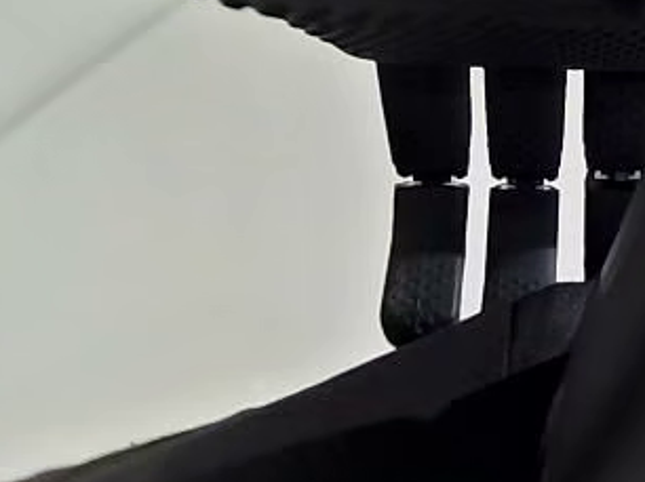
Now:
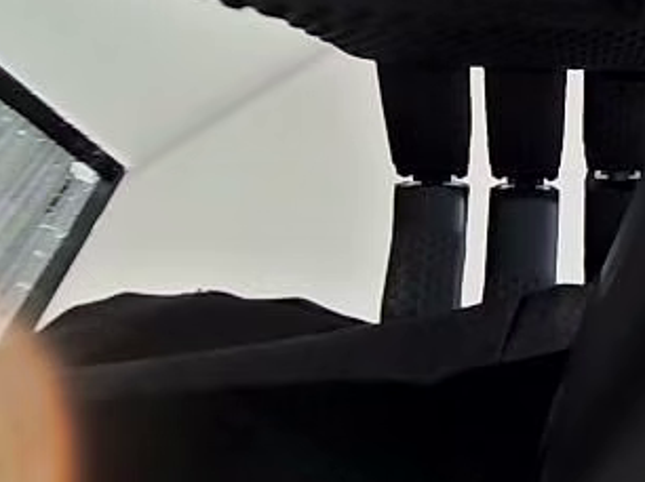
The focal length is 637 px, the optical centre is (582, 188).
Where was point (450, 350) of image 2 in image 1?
on the gripper
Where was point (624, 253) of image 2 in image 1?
on the gripper
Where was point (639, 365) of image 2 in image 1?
on the gripper
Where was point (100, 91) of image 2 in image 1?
out of view
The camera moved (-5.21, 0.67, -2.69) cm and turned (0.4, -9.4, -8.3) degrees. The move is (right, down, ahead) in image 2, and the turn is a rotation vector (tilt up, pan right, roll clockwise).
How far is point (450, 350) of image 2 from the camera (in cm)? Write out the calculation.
In image 1: it moves with the camera, so can't triangulate
Depth ≈ 8.8 cm
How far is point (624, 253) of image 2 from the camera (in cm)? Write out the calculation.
In image 1: it moves with the camera, so can't triangulate
Depth ≈ 6.7 cm
